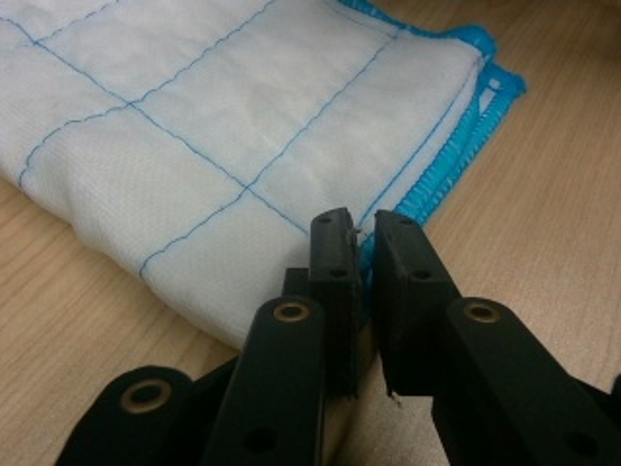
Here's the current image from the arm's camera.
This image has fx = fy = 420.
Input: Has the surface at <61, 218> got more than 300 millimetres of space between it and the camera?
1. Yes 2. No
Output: 2. No
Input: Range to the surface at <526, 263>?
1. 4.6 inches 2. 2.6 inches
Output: 1. 4.6 inches
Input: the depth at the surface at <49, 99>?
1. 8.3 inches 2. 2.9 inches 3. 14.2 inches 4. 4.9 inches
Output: 4. 4.9 inches
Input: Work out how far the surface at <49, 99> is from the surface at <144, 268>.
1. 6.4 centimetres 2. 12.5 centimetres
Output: 1. 6.4 centimetres
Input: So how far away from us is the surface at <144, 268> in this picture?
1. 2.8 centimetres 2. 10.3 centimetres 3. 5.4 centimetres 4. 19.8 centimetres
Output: 2. 10.3 centimetres
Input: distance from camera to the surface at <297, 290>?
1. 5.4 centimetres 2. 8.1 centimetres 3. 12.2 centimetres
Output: 2. 8.1 centimetres
